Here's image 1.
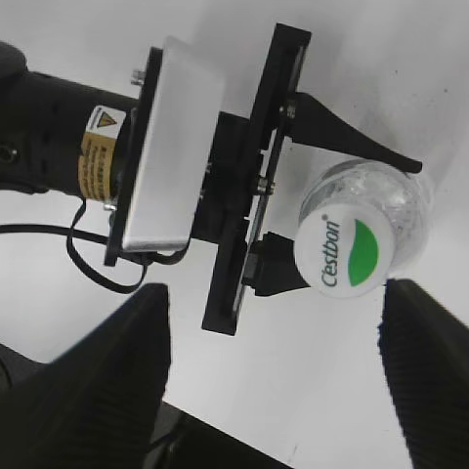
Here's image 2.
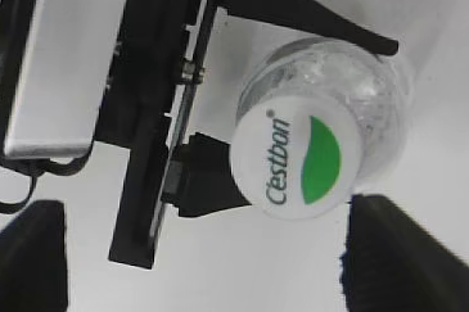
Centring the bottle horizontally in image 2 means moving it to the left.
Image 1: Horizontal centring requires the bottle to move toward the left.
